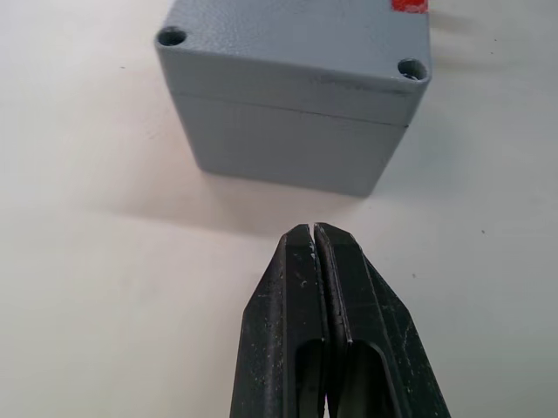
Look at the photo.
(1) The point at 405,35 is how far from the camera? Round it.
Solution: 9 cm
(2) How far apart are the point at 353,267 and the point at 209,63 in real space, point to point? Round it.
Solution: 6 cm
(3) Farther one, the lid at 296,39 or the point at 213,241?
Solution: The point at 213,241
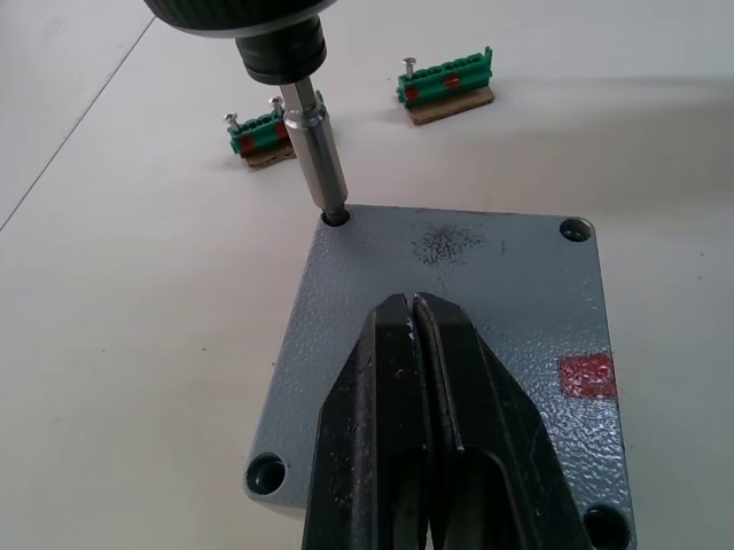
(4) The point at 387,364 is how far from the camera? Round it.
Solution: 7 cm
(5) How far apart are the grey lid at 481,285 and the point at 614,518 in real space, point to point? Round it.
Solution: 5 cm
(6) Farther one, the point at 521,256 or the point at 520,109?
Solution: The point at 520,109
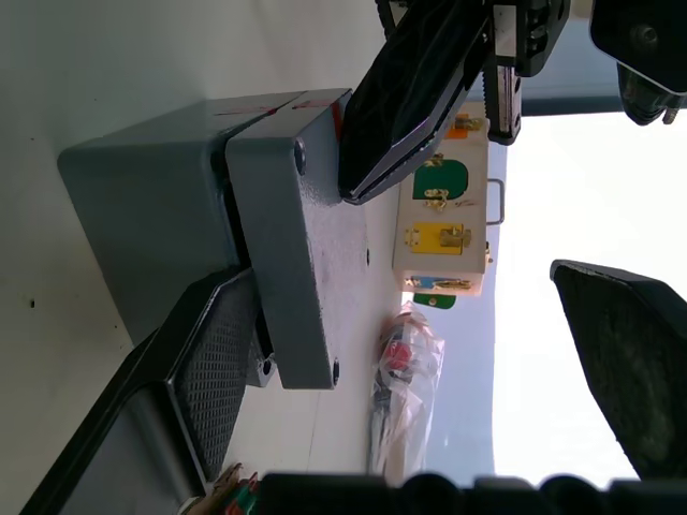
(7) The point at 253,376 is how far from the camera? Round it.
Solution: 11 cm
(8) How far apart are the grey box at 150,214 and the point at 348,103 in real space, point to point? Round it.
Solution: 6 cm
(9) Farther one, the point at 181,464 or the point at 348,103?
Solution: The point at 348,103
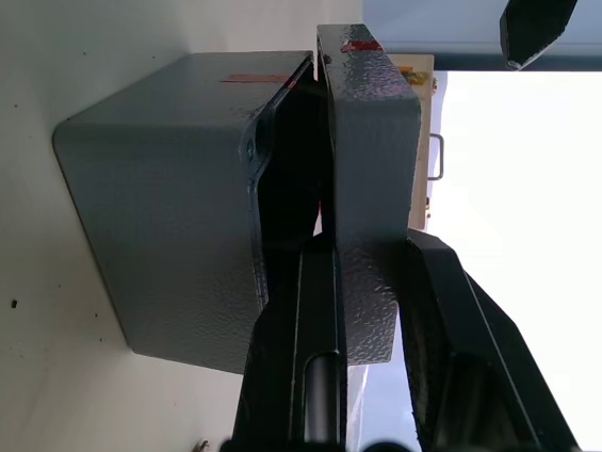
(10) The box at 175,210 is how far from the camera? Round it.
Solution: 9 cm
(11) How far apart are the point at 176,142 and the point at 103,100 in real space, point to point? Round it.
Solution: 4 cm
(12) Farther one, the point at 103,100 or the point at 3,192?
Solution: The point at 103,100
